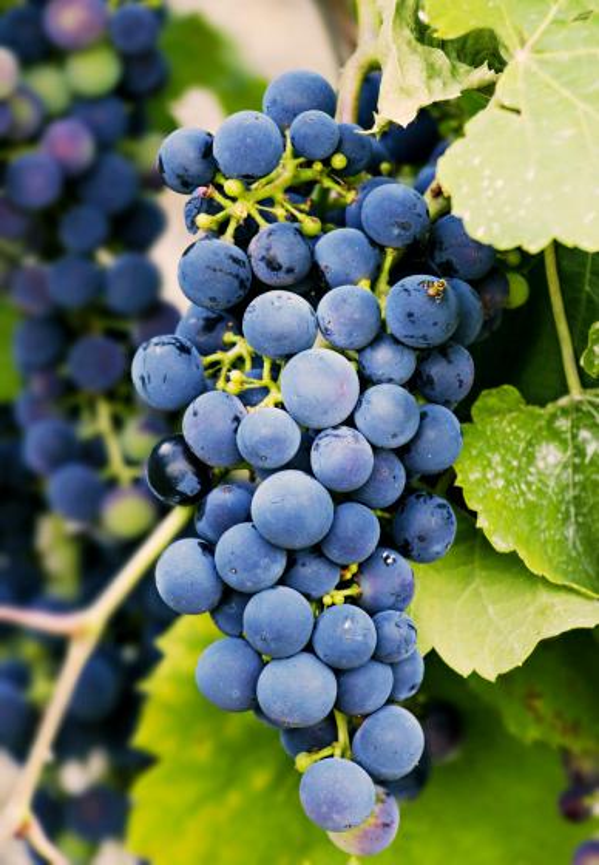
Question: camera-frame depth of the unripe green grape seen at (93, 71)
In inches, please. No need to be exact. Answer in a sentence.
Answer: The unripe green grape seen at (93, 71) has a depth from the camera of 19 in.

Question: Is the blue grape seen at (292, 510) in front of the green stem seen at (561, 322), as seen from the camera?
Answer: yes

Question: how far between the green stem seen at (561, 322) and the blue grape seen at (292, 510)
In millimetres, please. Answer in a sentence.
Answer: The actual distance between the green stem seen at (561, 322) and the blue grape seen at (292, 510) is close to 82 mm.

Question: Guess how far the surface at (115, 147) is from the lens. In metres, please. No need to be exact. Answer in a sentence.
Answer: The surface at (115, 147) sits 0.48 m from the camera.

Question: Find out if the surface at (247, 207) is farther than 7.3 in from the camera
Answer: yes

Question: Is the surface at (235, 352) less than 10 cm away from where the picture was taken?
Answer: no

